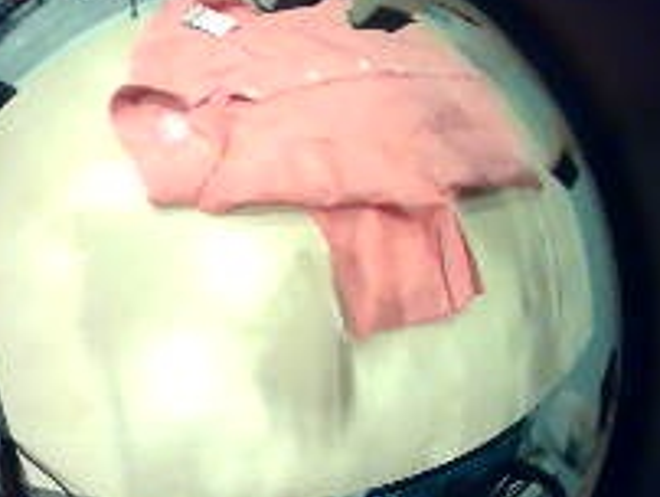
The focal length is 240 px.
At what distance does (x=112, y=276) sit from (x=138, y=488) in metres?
0.25

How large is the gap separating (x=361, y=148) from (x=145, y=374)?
297 millimetres

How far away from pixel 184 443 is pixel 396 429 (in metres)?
0.21

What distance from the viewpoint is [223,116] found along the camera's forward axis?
0.23 metres

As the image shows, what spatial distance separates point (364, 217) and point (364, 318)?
8.7cm

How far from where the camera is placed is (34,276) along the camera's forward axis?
0.14m

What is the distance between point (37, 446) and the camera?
7.7 centimetres

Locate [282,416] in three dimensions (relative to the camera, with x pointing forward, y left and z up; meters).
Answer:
(0.191, 0.028, -0.148)

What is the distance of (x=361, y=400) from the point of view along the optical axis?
0.21 meters

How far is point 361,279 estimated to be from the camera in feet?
0.73

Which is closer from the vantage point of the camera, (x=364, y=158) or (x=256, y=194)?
(x=256, y=194)

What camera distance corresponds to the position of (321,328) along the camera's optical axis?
21.9 centimetres

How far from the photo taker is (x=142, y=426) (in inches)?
5.71

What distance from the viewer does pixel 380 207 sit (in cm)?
24.9

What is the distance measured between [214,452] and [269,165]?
0.28 meters

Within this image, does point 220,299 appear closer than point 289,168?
Yes

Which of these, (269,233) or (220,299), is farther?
(269,233)

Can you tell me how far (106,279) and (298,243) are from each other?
0.20 metres

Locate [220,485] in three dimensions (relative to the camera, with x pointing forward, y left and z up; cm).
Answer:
(15.4, 7.7, -23.1)

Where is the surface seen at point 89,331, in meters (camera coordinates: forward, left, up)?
(0.153, 0.233, -0.072)

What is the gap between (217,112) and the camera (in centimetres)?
23.2
